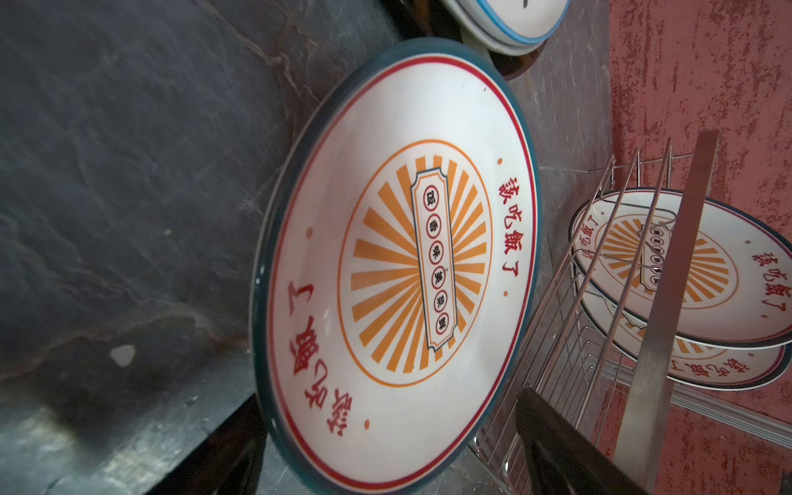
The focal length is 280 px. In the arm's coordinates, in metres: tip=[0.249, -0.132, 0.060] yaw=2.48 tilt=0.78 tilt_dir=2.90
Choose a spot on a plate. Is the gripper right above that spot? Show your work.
Plate: at (394, 275)
Where the gripper would land: (340, 366)
Error right in the picture: about 0.034 m
Error up in the picture: about 0.029 m
Picture right, in the arm's axes = (cos(yaw), sin(yaw)) = (cos(2.48), sin(2.48)) = (-0.789, 0.614)
Picture up, in the arm's axes = (-sin(yaw), cos(yaw)) = (-0.614, -0.789)
Move = error right * picture right + error up * picture up = 0.034 * (-0.789, 0.614) + 0.029 * (-0.614, -0.789) = (-0.045, -0.002) m
New position = tip + move = (0.249, -0.132) + (-0.045, -0.002) = (0.204, -0.134) m
Distance to move = sqrt((-0.045)^2 + (-0.002)^2) = 0.045 m
Lined up (within 0.02 m)? 0.045 >= 0.02, so no
